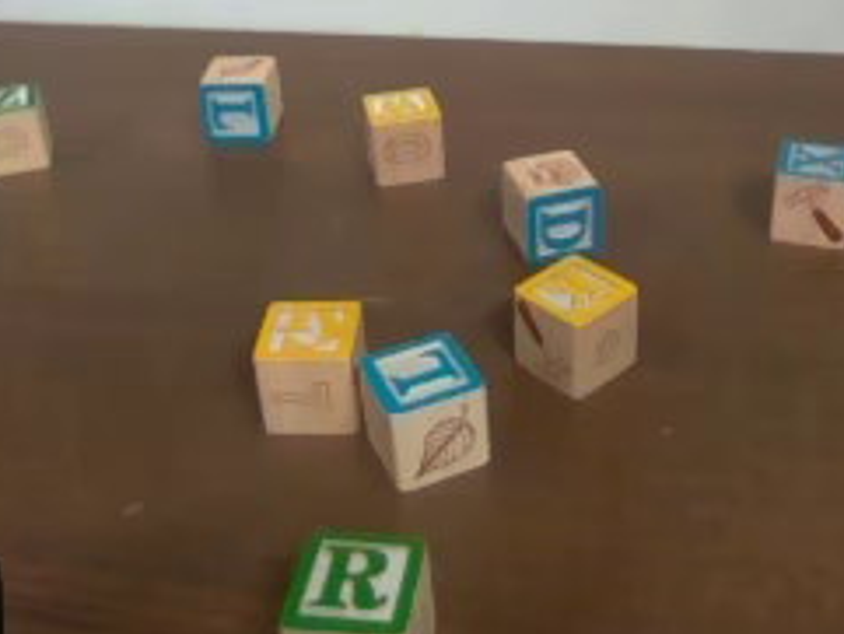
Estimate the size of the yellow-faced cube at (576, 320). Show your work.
Actual span ≈ 4.6 cm
Opposite edges: (576, 257), (576, 397)
Apparent span = 397 − 257 = 140 px
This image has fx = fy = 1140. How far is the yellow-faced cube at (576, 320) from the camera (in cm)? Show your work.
Distance from the camera = focal length × actual span ÷ apparent span = 1140 × 4.6 ÷ 140 = 37.5 cm
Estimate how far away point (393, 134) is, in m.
0.49
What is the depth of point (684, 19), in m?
0.62
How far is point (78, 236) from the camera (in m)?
0.47
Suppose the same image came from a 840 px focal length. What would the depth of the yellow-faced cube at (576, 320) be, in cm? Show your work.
Distance from the camera = focal length × actual span ÷ apparent span = 840 × 4.6 ÷ 140 = 27.6 cm
